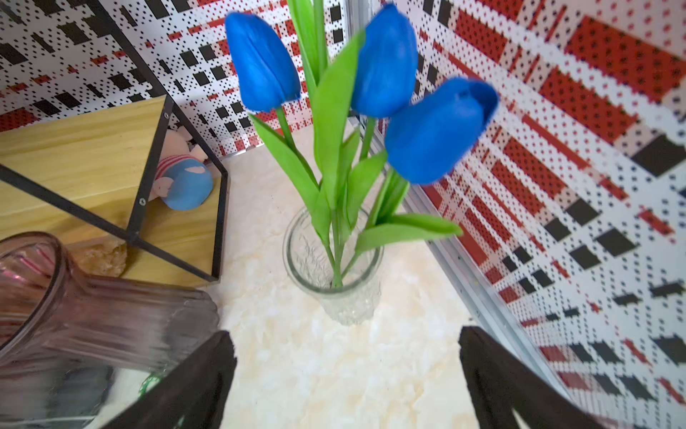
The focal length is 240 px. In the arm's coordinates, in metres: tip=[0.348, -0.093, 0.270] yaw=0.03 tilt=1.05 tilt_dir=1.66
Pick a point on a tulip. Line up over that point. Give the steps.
Tulip: pixel (434, 130)
Going straight down, the gripper lands at: (367, 371)
Offset right in the image ≈ 0.037 m
Offset up in the image ≈ 0.063 m
Image right, in the arm's axes = (cos(yaw), sin(yaw)) = (cos(0.03), sin(0.03)) = (1.000, 0.030)
Image up, in the arm's axes = (-sin(yaw), cos(yaw)) = (-0.030, 1.000)
Move = offset right · image right + offset up · image up = 0.037 · (1.000, 0.030) + 0.063 · (-0.030, 1.000) = (0.035, 0.064) m
Target = tip + move = (0.348, -0.093) + (0.035, 0.064) = (0.383, -0.029) m
Length of the move = √(0.035² + 0.064²) = 0.073 m
Lined up to begin with (within 0.02 m)? 0.073 ≥ 0.02, so no
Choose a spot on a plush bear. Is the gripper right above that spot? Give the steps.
Plush bear: pixel (182, 185)
Going straight down, the gripper lands at: (367, 371)
Offset right in the image ≈ -0.290 m
Offset up in the image ≈ 0.236 m
Image right, in the arm's axes = (cos(yaw), sin(yaw)) = (cos(0.03), sin(0.03)) = (1.000, 0.030)
Image up, in the arm's axes = (-sin(yaw), cos(yaw)) = (-0.030, 1.000)
Move = offset right · image right + offset up · image up = -0.290 · (1.000, 0.030) + 0.236 · (-0.030, 1.000) = (-0.297, 0.227) m
Target = tip + move = (0.348, -0.093) + (-0.297, 0.227) = (0.051, 0.134) m
Length of the move = √((-0.297)² + 0.227²) = 0.374 m
Lined up (within 0.02 m)? 0.374 ≥ 0.02, so no
